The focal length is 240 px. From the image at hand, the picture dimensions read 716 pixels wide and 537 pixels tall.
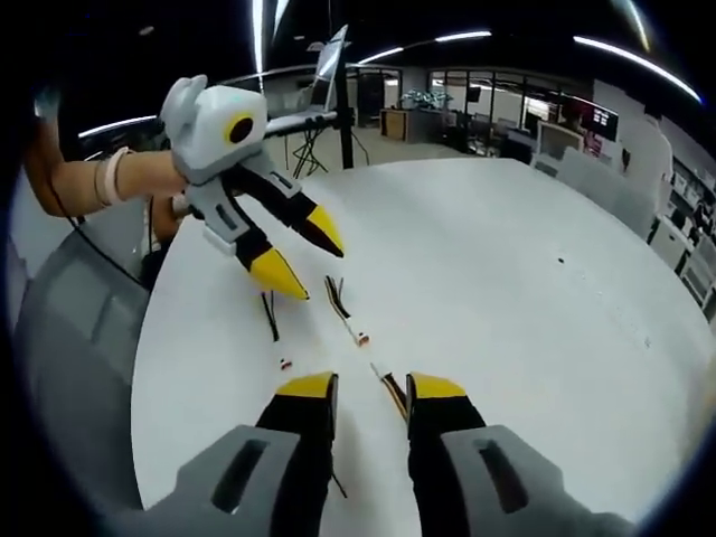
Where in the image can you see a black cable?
(271,318)

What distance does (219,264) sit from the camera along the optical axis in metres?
0.288

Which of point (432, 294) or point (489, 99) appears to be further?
point (489, 99)

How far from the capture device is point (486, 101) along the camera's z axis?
3325 mm

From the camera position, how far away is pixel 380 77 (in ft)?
13.611

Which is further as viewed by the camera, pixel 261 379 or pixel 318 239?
pixel 318 239

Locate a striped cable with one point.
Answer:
(392, 392)

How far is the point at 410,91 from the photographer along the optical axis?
4146mm

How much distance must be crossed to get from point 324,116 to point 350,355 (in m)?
0.501

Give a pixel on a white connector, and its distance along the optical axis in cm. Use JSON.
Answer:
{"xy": [360, 335], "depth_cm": 19.7}

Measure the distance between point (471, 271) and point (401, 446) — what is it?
0.688ft

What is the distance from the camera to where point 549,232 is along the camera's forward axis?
0.338 metres

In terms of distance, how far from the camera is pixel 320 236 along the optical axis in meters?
0.205

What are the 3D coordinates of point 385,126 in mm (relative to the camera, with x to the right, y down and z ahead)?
(414, -2979, 4292)

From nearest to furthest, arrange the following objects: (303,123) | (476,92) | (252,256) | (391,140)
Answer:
1. (252,256)
2. (303,123)
3. (476,92)
4. (391,140)

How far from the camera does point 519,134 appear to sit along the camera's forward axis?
2.699 m

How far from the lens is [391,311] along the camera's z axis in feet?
0.735

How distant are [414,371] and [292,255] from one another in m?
0.208

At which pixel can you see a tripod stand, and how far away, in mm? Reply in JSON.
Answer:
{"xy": [346, 140], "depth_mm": 666}

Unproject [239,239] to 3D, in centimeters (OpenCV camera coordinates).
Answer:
(-9.4, -2.1, 15.7)

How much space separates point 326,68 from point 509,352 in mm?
717
